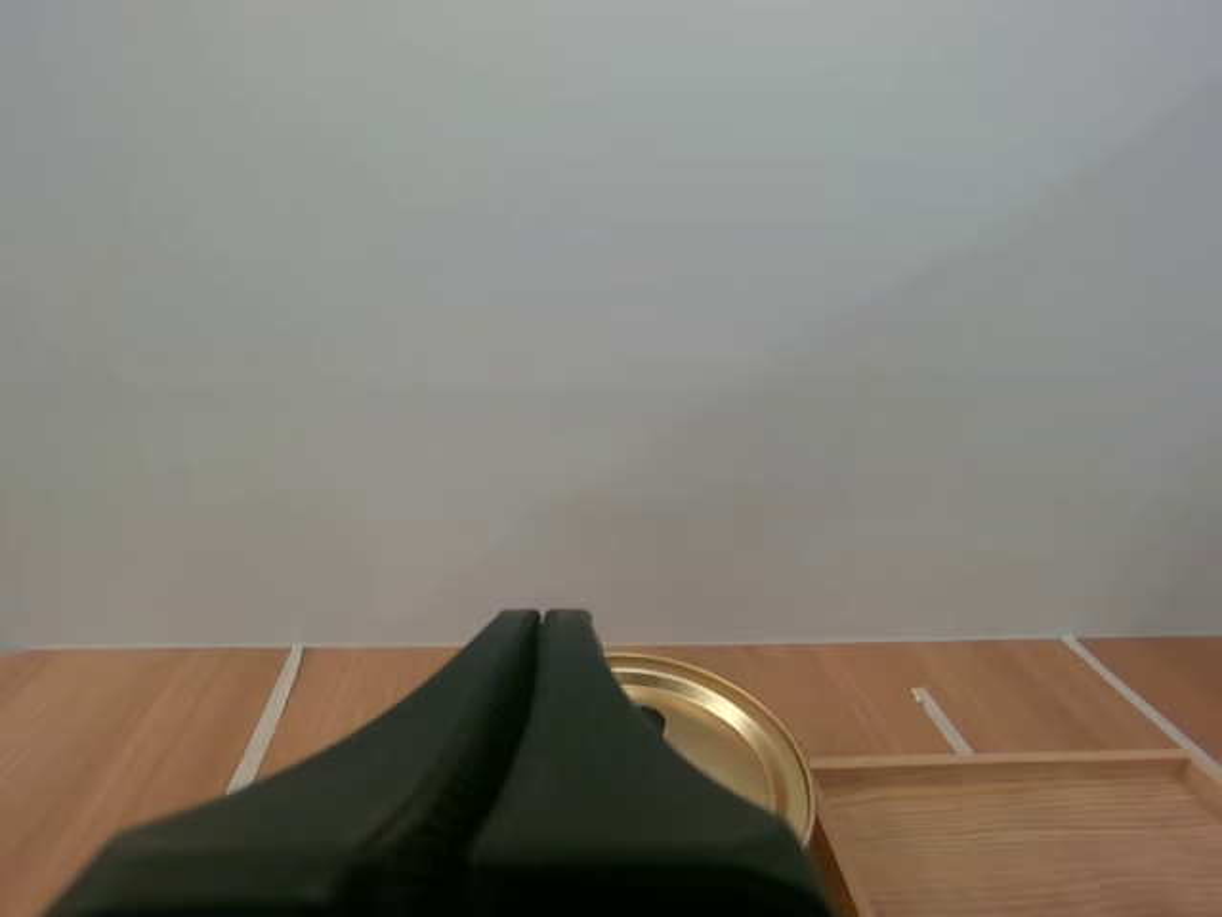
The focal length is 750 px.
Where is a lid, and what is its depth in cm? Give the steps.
Position in the image: (711, 721)
Endpoints: (612, 654), (813, 794)
Apparent size = √((813 - 612)² + (794 - 654)²) = 245 px
Physical size ≈ 13.2 cm
Depth = focal length · physical size / apparent size = 750 · 13.2 / 245 = 40.4 cm
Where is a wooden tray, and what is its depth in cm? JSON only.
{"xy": [1110, 831], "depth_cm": 41.8}
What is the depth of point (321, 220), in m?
0.44
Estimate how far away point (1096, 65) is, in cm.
45.6
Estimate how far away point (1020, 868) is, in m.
0.39
